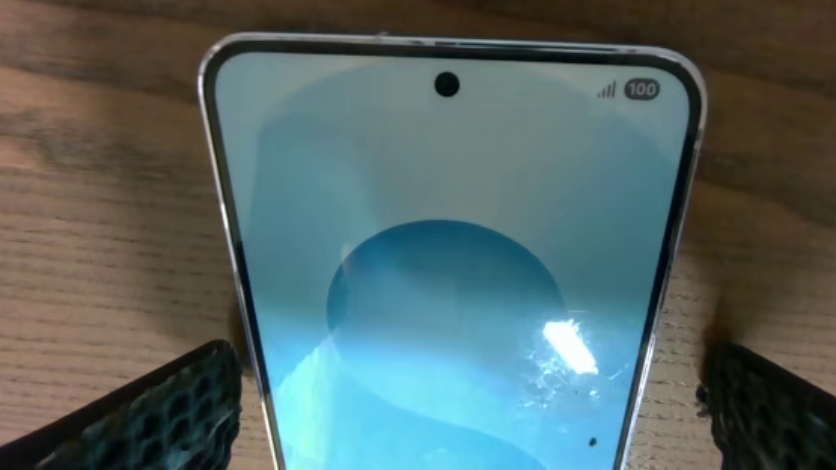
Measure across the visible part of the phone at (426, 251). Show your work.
True span ≈ 7.2 cm
Edges: (231, 251), (672, 251)
Span in pixels = 672 − 231 = 441 px
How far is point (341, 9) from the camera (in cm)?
7.0
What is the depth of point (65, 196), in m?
0.084
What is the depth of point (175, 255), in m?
0.088
